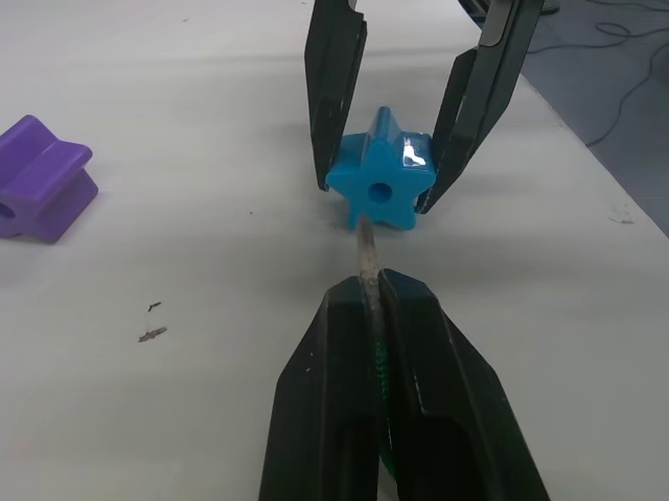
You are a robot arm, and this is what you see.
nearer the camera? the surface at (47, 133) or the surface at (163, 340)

The surface at (163, 340).

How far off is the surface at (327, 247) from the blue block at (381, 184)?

Around 27 millimeters.

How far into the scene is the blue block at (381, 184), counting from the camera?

Around 132 millimeters.

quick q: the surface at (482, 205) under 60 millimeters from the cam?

No.

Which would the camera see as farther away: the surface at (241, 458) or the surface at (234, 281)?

The surface at (234, 281).

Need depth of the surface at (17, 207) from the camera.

Around 129 millimeters.

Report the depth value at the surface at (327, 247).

Around 133 millimeters.

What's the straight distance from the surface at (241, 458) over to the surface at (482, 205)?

Around 112 millimeters.

